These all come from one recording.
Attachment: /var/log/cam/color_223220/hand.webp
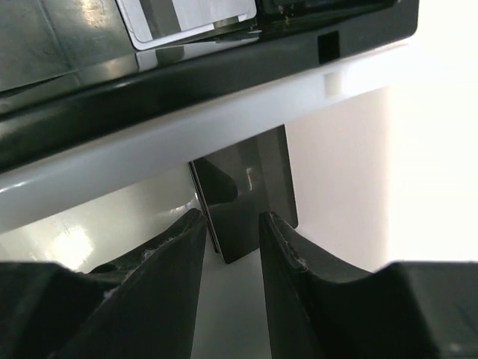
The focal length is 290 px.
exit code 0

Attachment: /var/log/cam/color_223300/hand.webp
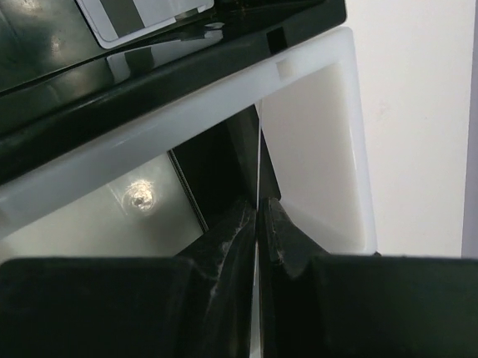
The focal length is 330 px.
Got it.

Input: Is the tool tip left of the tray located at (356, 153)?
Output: Yes.
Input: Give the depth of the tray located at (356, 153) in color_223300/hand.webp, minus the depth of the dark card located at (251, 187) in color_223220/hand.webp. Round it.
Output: -0.02m.
